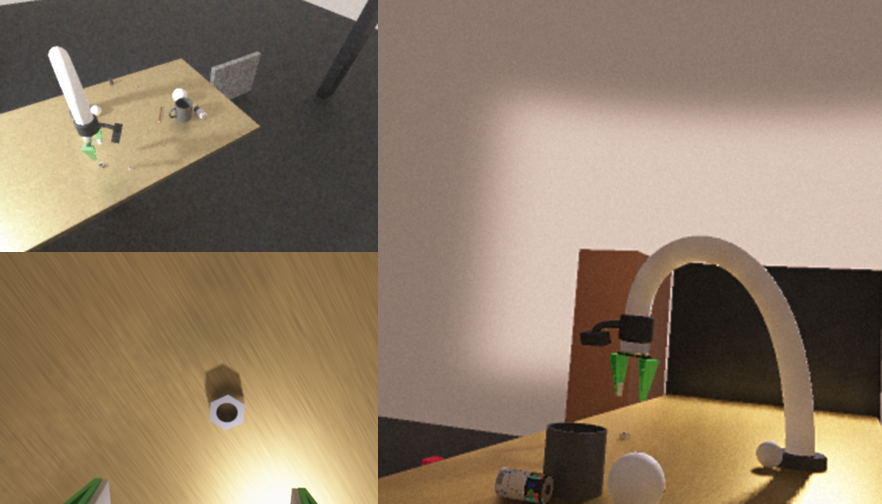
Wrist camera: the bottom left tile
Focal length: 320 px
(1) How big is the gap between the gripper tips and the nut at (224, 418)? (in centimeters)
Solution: 7.3 cm
